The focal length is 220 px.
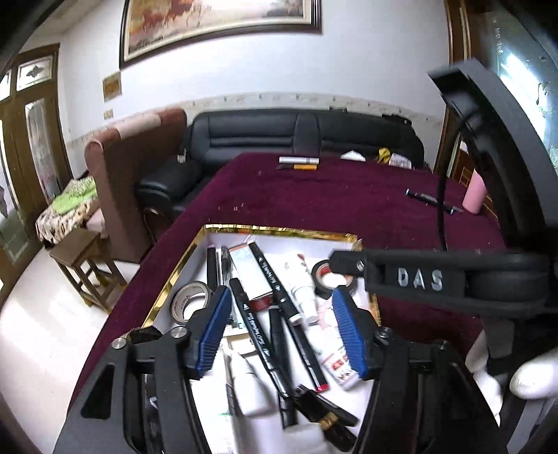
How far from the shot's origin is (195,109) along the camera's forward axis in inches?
56.36

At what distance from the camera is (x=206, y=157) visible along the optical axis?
1.357m

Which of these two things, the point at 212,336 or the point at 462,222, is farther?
the point at 462,222

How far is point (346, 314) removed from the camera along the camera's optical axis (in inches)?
4.02

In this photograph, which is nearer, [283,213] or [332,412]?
[332,412]

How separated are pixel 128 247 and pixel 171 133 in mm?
866

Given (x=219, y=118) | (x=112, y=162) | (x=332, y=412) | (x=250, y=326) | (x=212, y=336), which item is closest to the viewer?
(x=212, y=336)

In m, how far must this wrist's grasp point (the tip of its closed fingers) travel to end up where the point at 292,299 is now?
0.107

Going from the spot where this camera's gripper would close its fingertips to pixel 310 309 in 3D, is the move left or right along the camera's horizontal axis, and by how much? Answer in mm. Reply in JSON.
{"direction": "right", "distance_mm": 33}

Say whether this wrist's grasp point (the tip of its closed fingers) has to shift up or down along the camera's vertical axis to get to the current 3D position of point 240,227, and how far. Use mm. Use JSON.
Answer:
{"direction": "up", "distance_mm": 48}

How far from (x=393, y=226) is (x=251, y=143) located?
1.251 m

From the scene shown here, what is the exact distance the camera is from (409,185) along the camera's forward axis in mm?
528

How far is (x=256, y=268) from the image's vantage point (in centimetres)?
25.6

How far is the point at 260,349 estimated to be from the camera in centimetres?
17.8

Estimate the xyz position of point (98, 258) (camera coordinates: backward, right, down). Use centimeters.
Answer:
(-81.7, -93.9, 11.1)

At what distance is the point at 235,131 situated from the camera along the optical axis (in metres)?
1.338

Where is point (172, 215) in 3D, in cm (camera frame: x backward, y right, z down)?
(-108.1, -59.1, -12.3)

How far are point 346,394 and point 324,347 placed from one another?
0.054 m

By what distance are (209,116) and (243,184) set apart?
3.894 feet

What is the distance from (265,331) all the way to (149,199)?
113.0 cm

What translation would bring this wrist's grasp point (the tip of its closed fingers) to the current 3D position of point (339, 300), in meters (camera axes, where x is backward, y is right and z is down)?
(0.015, 0.035, 0.001)

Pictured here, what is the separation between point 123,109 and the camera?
1359mm

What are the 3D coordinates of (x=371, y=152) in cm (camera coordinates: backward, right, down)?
(-137.3, 67.1, -62.1)

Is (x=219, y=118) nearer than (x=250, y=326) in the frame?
No

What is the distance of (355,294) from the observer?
0.766 ft

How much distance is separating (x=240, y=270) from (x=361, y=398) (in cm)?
19.7

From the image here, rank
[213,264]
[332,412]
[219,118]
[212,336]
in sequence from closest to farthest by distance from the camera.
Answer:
[212,336]
[332,412]
[213,264]
[219,118]
